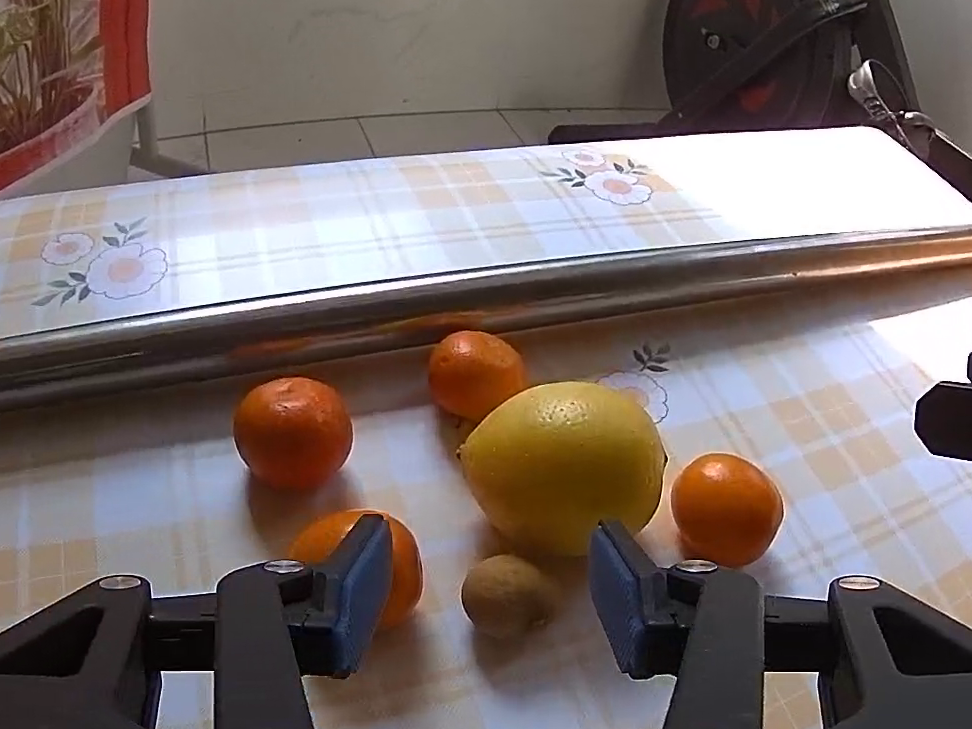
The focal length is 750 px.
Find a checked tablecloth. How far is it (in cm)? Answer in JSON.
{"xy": [2, 480], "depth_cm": 22.1}
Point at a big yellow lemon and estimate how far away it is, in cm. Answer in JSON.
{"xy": [562, 465], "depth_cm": 21.3}
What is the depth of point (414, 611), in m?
0.22
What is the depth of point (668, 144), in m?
0.48
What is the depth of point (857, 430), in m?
0.30
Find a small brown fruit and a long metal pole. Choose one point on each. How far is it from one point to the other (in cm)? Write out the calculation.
Small brown fruit: at (507, 595), depth ≈ 20.6 cm
Long metal pole: at (402, 310), depth ≈ 28.0 cm
Offset in the image plane ≈ 9.3 cm
Depth offset = 28.0 - 20.6 = 7.4 cm
Straight-line distance = √(offset in the image plane² + depth offset²) = √(9.3² + 7.4²) = 11.9 cm
